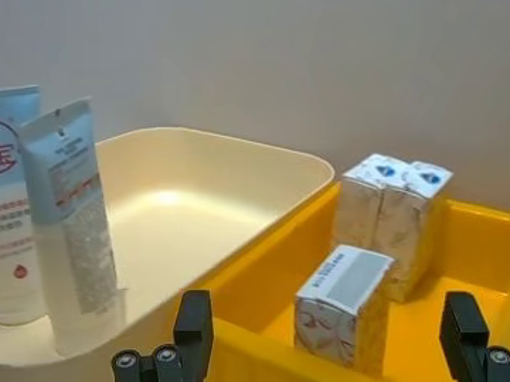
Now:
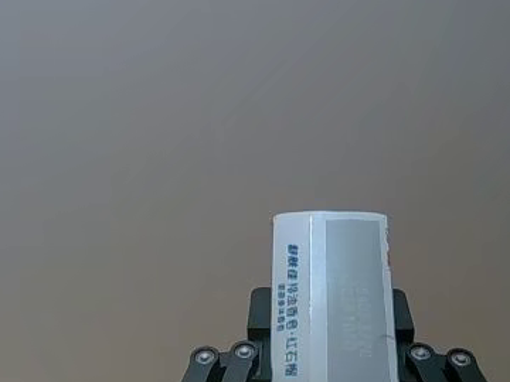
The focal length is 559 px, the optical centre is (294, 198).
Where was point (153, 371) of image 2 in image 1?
[417, 71]
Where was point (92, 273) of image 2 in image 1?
out of view
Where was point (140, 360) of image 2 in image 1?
[406, 60]
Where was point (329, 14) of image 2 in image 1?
out of view
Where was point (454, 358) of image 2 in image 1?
on the gripper
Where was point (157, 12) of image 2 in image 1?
out of view
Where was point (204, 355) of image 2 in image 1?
on the gripper
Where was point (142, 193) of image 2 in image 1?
out of view
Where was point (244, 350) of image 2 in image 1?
on the gripper
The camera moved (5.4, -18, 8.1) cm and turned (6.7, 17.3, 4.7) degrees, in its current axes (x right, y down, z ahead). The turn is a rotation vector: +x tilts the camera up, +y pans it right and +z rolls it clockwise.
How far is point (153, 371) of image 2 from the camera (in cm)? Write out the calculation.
Match in image 1: (417, 71)
Lens distortion: small
Corrected for the turn = (417, 71) rotated by (-6.7, -17.3, -4.7) degrees = (238, 138)
Shift in y = 138 - 371 = -233 px
Pixels from centre = 138 - 198 = -60 px
Depth = (focal length × move down - pixels from centre × move ahead) / shift = (559 × (-18) - (-60) × 8.1) / (-233) = (-10062 - (-486)) / (-233) = -9576 / (-233) = 41.1 cm
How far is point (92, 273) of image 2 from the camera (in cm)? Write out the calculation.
Match in image 1: out of view, so can't triangulate
Depth ≈ 39.3 cm
